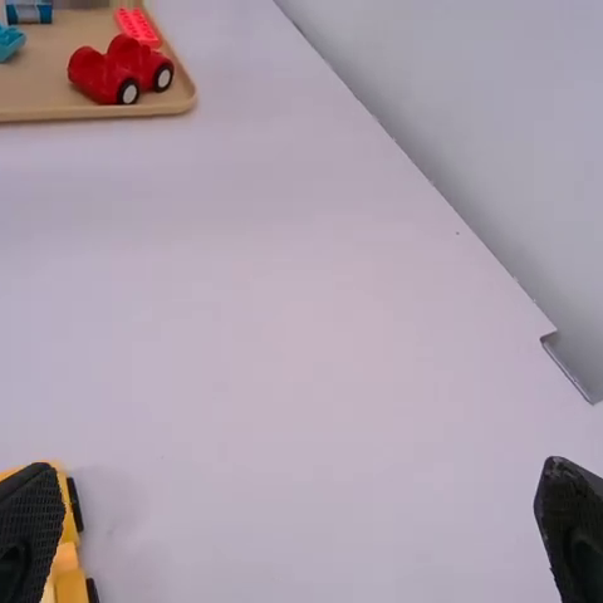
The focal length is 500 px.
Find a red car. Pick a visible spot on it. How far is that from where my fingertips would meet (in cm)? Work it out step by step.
Where the fingertips would meet: at (297, 487), depth ≈ 9.5 cm
Red car: at (112, 78), depth ≈ 43.6 cm
Ahead = object depth − fingertip depth = 43.6 − 9.5 = 34.1 cm
Right of the fingertips ≈ -16.3 cm
Down from the fingertips ≈ -23.9 cm
Distance = √(ahead² + right² + down²) = √(34.1² + (-16.3)² + (-23.9)²) = 44.7 cm
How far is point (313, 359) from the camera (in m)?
0.342
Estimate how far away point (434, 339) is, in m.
0.380
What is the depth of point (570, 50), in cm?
38.9
